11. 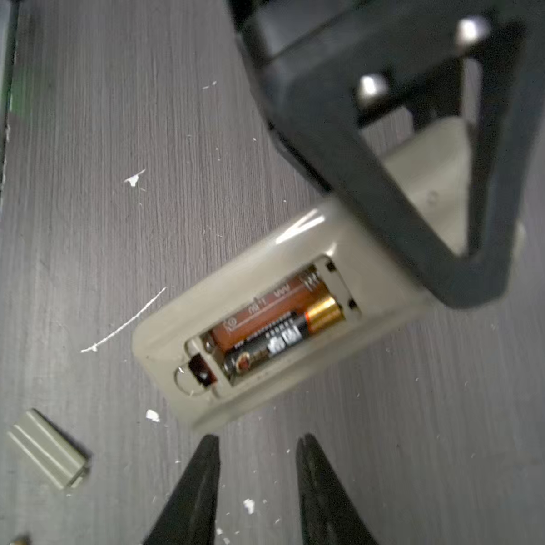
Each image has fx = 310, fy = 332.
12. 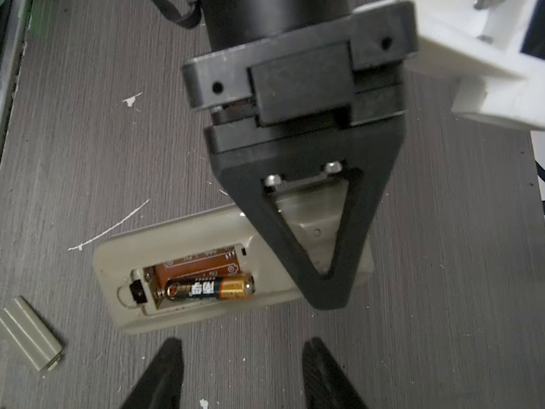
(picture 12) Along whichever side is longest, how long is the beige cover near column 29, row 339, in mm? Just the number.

60

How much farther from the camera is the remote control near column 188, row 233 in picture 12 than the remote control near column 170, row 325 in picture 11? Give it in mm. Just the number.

36

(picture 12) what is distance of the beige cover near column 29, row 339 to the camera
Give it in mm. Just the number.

246

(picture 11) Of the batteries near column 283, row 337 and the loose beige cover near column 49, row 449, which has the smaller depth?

batteries

